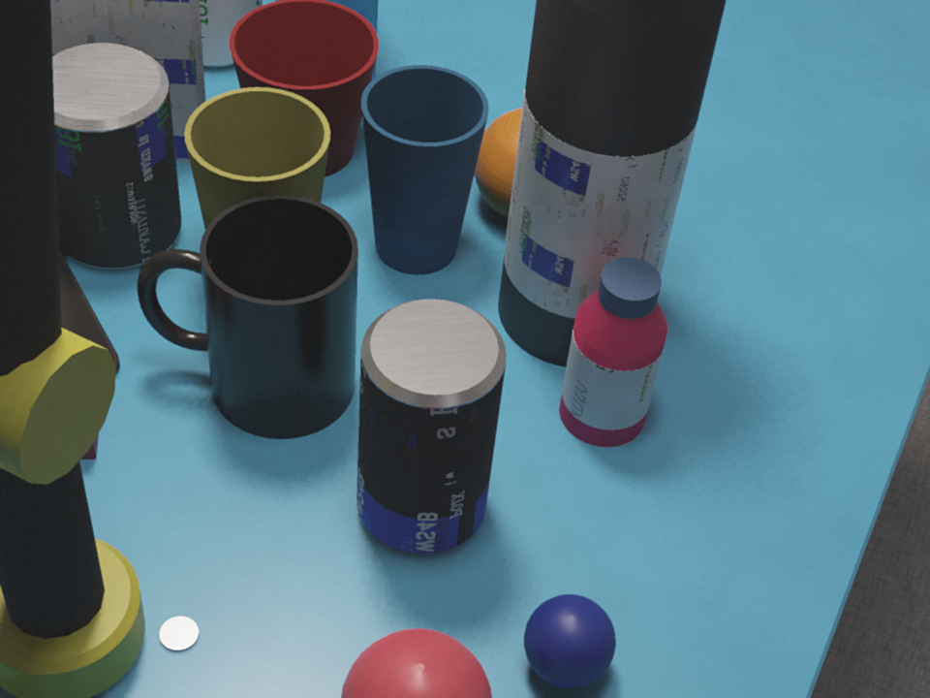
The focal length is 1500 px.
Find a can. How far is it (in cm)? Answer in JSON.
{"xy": [114, 156], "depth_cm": 79.7}
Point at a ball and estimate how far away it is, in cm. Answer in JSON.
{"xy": [570, 641], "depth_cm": 67.4}
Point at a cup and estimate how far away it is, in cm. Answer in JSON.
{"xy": [421, 173], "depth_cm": 80.8}
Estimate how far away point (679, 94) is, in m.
0.704
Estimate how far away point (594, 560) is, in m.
0.752
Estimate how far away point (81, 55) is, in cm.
81.7
